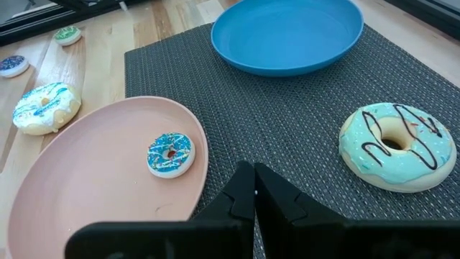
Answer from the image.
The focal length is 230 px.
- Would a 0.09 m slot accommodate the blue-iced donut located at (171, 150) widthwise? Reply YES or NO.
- YES
